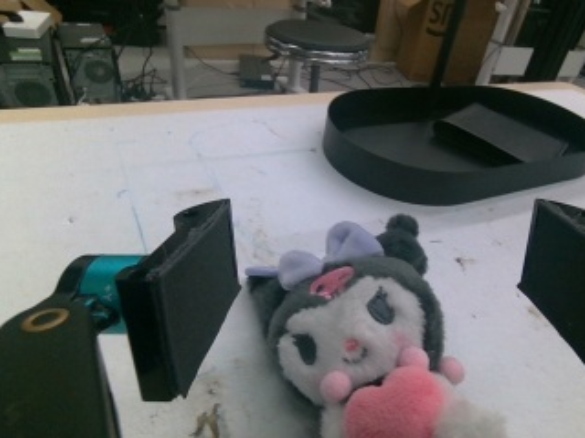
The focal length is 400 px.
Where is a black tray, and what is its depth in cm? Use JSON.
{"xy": [514, 143], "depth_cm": 38.4}
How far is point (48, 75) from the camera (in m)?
1.126
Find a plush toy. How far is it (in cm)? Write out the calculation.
Pixel: (350, 312)
Edge pixels: (291, 384), (441, 320)
Apparent size = sqrt((441 - 291)^2 + (384 - 320)^2) = 163 px
Real size ≈ 5.8 cm
Distance = focal length * real size / apparent size = 400 * 5.8 / 163 = 14.2 cm
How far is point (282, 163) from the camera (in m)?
0.312
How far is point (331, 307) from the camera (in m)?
0.142
